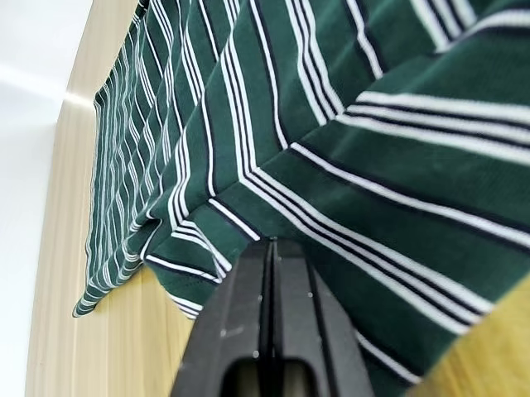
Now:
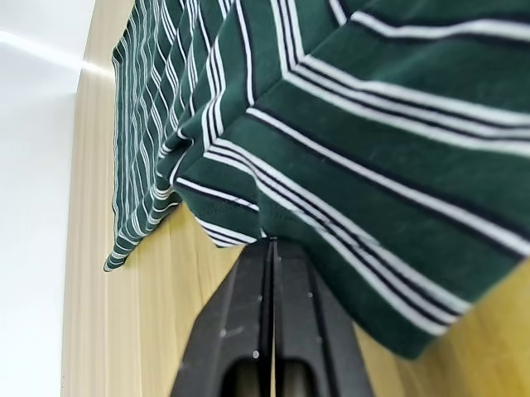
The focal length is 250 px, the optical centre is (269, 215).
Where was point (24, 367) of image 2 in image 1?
out of view
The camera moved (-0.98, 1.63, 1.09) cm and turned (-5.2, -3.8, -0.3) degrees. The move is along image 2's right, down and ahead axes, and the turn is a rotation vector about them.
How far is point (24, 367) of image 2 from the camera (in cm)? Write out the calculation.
Same point in image 1: out of view, so can't triangulate
Depth by eye ≈ 46.6 cm
